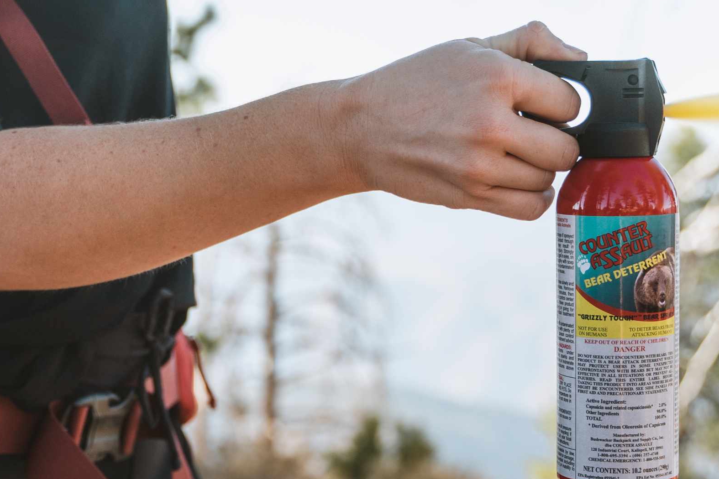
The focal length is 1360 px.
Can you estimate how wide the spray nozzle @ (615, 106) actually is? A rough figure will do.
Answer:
57 mm
